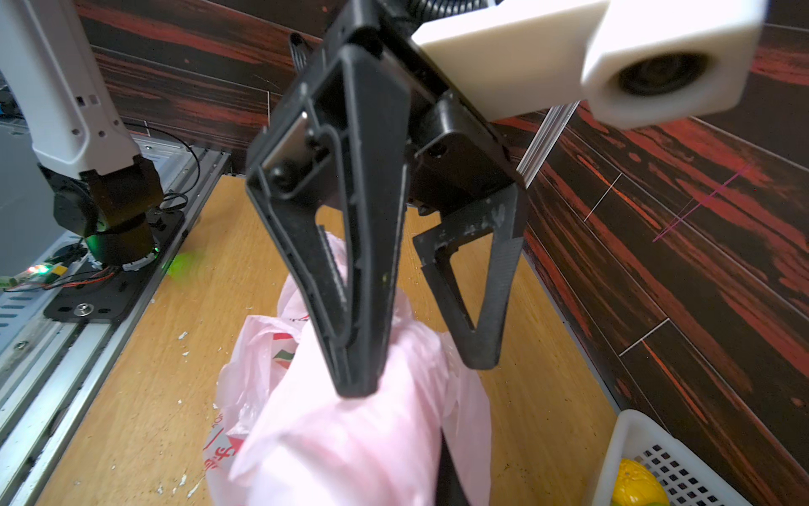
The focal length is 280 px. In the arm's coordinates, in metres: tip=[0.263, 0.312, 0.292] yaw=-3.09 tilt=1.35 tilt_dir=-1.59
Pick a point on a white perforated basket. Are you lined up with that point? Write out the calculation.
White perforated basket: at (641, 441)
Where the gripper would land if it went straight down: below the image
Error right in the image: about 0.367 m
Error up in the image: about 0.082 m
Image right, in the arm's axes = (cos(yaw), sin(yaw)) = (cos(-3.09), sin(-3.09)) = (-0.999, -0.052)
Image up, in the arm's axes = (-sin(yaw), cos(yaw)) = (0.052, -0.999)
Move = error right * image right + error up * image up = 0.367 * (-0.999, -0.052) + 0.082 * (0.052, -0.999) = (-0.362, -0.101) m
Target = tip + move = (0.263, 0.312) + (-0.362, -0.101) = (-0.099, 0.211) m
Length of the move = sqrt((-0.362)^2 + (-0.101)^2) = 0.376 m
Lined up (within 0.02 m)? 0.376 >= 0.02, so no
